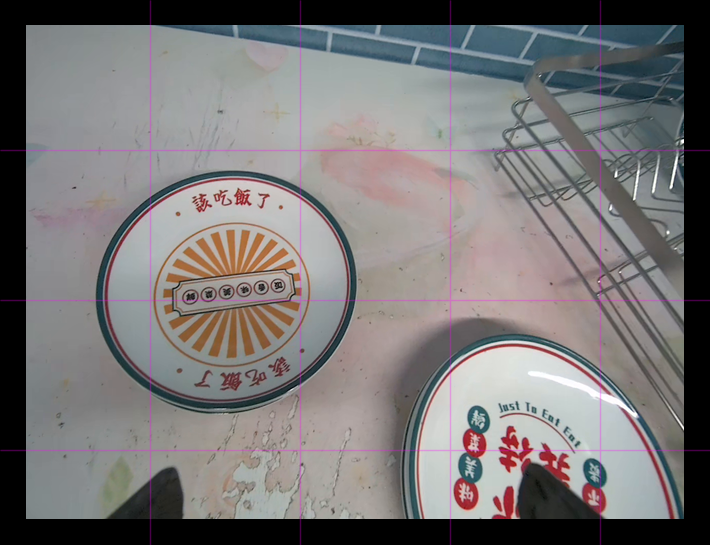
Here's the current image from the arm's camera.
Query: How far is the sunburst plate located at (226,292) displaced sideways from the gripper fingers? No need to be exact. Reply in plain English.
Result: Roughly 9 cm left.
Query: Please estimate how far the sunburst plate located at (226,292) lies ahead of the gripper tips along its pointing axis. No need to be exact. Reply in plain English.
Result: 17 cm more.
